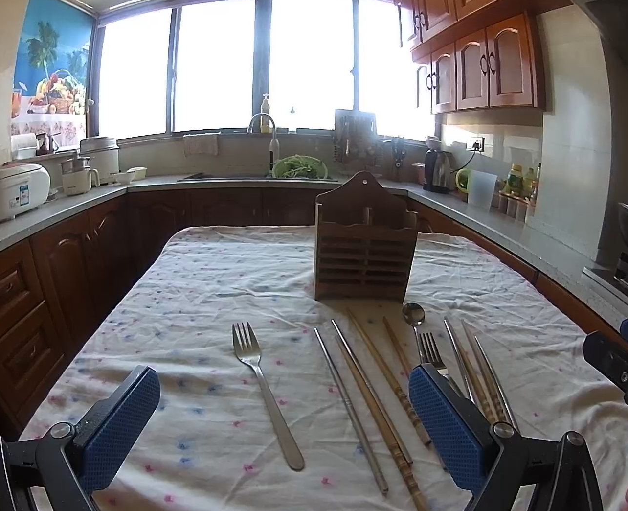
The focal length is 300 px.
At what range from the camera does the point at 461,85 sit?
1.242 meters

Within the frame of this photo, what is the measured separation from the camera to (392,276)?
43.9 cm

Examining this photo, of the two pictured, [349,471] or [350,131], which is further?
[350,131]

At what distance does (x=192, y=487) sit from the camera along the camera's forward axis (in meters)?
0.154

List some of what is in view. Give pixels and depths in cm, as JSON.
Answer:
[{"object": "fork", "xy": [265, 388], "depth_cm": 26.3}, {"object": "tablecloth", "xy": [209, 487], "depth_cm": 15.7}, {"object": "wooden holder", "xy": [366, 252], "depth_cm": 42.3}]

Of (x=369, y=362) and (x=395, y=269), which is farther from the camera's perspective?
(x=395, y=269)

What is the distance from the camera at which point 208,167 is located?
1.823m

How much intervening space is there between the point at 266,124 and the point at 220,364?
177.1 centimetres

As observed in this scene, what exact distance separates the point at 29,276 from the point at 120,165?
141.1 cm

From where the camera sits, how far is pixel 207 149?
5.844 feet

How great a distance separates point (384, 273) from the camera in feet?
1.433

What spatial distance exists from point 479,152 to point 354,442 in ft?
6.124

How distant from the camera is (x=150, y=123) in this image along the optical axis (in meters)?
1.852

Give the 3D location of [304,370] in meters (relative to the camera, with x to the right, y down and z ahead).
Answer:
(-0.008, 0.118, 0.294)

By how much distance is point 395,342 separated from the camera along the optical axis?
351mm

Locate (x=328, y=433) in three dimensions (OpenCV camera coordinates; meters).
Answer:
(0.015, 0.148, 0.221)

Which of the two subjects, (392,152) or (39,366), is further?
(392,152)

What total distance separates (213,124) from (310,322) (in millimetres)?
1984
